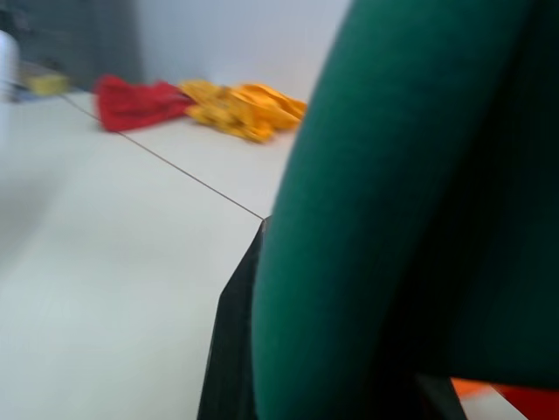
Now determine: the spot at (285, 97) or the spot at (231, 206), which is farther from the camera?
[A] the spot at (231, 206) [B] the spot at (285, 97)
B
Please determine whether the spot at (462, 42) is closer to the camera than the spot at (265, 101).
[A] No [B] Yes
B
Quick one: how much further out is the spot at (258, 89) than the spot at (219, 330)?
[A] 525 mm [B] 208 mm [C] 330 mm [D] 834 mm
A
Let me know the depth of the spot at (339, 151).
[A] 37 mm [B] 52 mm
B
